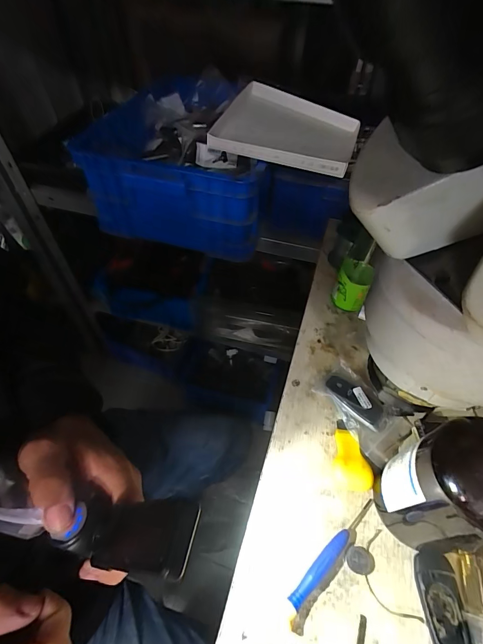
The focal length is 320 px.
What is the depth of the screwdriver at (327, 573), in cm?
27.2
